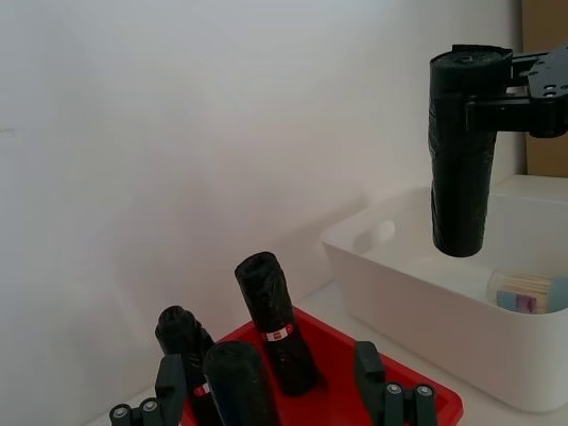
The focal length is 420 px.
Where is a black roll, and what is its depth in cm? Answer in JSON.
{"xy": [472, 70], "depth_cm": 25.6}
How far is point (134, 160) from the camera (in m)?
0.487
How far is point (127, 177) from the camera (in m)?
0.486
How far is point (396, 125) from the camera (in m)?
0.669
